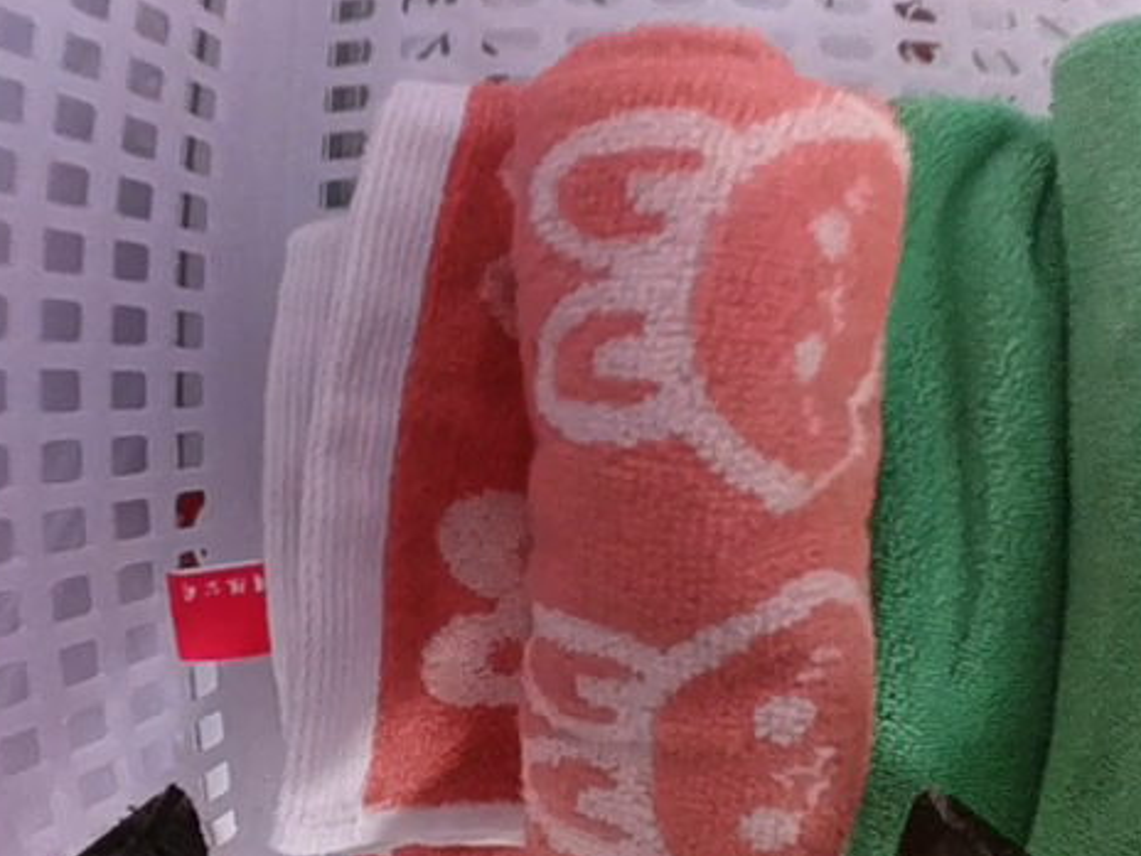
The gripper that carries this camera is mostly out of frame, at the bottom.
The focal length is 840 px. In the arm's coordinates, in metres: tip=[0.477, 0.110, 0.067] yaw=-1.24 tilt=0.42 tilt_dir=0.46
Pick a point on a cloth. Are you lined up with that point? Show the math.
Cloth: at (397, 623)
Spot straight below the gripper: (559, 821)
Offset right in the image ≈ -0.024 m
Offset up in the image ≈ 0.024 m
Image right, in the arm's axes = (cos(yaw), sin(yaw)) = (cos(-1.24), sin(-1.24)) = (0.325, -0.946)
Image up, in the arm's axes = (-sin(yaw), cos(yaw)) = (0.946, 0.325)
Move = offset right × image right + offset up × image up = -0.024 × (0.325, -0.946) + 0.024 × (0.946, 0.325) = (0.015, 0.031) m
New position = tip + move = (0.477, 0.110) + (0.015, 0.031) = (0.492, 0.141) m
Distance to move = √(0.015² + 0.031²) = 0.034 m
Lined up (within 0.02 m)? 0.034 ≥ 0.02, so no
